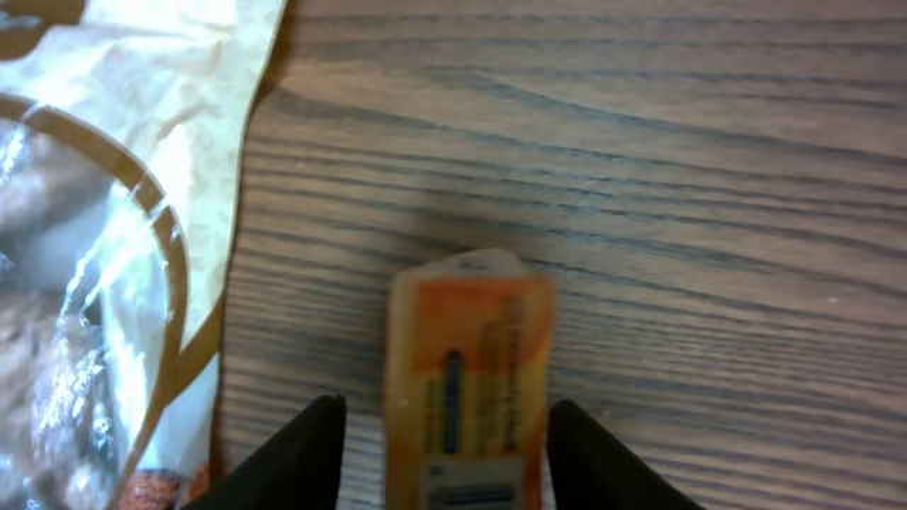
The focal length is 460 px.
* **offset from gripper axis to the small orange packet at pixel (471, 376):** right: 0.2 in; up: 0.8 in
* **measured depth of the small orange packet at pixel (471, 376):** 3.0 in
